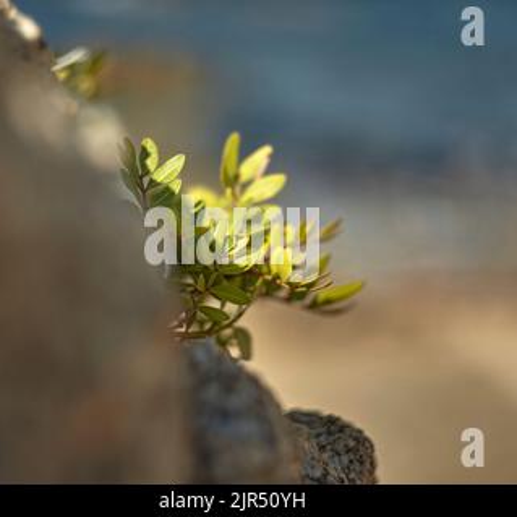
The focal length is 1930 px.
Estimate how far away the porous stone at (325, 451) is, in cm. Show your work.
Opposite edges: (285, 412), (377, 482)
True size ≈ 5.6 cm
Apparent size = √((377 − 285)² + (482 − 412)²) = 116 px
Depth = focal length × true size / apparent size = 1930 × 5.6 / 116 = 93.2 cm
